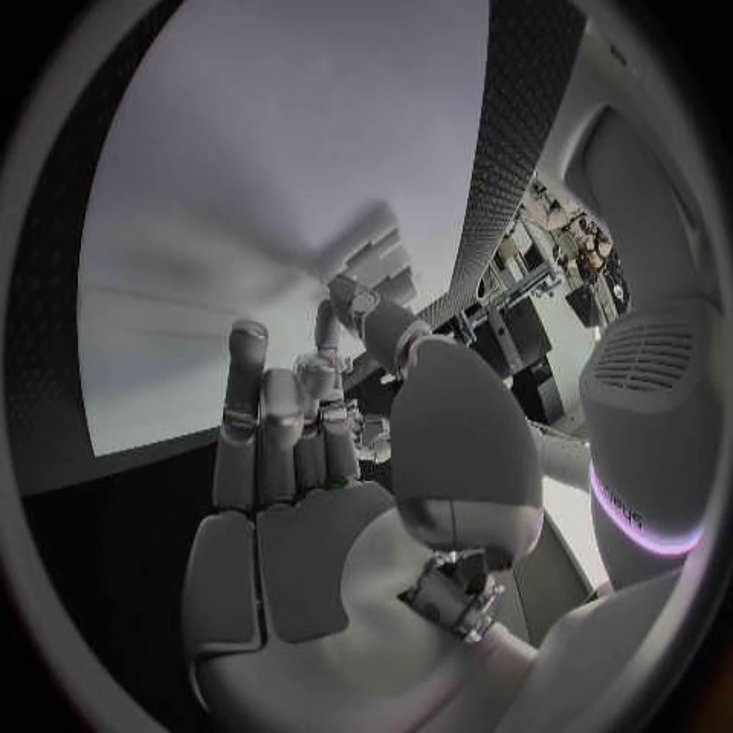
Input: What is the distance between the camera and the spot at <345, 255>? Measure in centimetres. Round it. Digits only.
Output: 11
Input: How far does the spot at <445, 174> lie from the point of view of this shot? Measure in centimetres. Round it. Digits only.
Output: 10
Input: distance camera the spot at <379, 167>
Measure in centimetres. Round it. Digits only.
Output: 8
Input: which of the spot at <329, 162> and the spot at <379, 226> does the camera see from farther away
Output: spot at <379, 226>
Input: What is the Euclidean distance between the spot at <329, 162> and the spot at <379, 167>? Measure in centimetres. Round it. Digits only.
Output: 3
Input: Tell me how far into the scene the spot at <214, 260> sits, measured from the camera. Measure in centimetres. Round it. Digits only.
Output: 7
